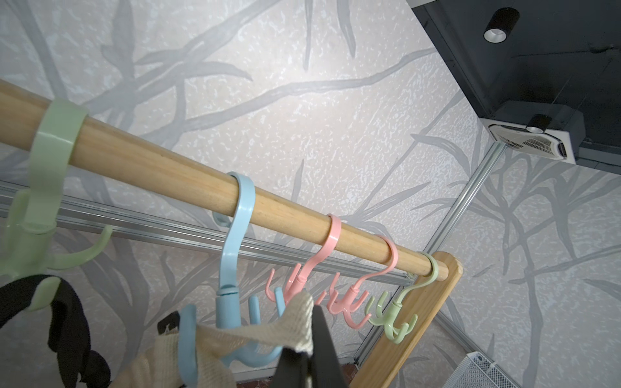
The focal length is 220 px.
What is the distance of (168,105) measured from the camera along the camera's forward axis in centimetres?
33.0

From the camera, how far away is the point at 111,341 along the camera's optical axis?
1.423 feet

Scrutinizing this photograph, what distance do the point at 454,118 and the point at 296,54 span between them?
1.650 ft

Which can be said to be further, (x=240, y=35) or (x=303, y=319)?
(x=240, y=35)

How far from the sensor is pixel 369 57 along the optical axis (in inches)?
17.30

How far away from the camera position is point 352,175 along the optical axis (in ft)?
1.79

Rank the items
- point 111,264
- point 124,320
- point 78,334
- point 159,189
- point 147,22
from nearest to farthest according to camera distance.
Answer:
1. point 159,189
2. point 78,334
3. point 147,22
4. point 111,264
5. point 124,320

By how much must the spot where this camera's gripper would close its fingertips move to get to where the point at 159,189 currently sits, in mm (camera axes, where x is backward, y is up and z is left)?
(-48, 53, 99)

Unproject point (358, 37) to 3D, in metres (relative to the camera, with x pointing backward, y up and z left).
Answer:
(-0.414, 0.277, -0.095)

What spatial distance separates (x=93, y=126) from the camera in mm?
123

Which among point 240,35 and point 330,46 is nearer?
point 240,35

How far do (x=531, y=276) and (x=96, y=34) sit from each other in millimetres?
1050

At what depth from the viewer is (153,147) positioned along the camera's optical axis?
13.9 centimetres

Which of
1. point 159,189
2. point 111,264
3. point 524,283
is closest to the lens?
point 159,189

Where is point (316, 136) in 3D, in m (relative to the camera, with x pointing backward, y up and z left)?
(-0.461, 0.112, -0.016)

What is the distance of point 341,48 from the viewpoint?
16.09 inches

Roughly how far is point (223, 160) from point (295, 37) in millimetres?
234

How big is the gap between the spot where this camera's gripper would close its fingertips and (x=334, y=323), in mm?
791

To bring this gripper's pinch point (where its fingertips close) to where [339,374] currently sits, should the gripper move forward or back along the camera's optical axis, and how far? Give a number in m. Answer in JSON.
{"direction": "back", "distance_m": 0.035}

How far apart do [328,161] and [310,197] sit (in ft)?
0.30

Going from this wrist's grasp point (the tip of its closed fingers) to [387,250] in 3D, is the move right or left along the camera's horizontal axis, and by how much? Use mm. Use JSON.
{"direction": "right", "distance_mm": 92}

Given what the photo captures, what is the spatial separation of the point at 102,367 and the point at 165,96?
0.33m

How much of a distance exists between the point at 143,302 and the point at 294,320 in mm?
506

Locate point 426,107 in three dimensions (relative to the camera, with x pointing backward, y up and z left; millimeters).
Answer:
(-559, 205, -302)

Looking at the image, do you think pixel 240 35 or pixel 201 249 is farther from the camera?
pixel 201 249

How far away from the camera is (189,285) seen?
1.529 feet

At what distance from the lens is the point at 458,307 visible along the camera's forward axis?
0.73 m
